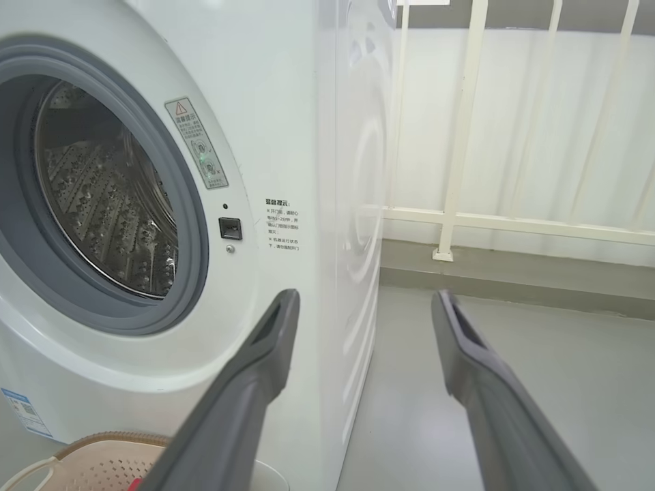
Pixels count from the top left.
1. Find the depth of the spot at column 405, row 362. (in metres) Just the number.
0.772
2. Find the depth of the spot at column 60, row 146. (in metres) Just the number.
0.507
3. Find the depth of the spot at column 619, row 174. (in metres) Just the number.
0.926
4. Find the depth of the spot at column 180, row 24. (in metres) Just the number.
0.247
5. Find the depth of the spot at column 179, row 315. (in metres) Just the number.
0.400
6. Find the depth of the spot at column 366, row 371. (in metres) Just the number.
0.708
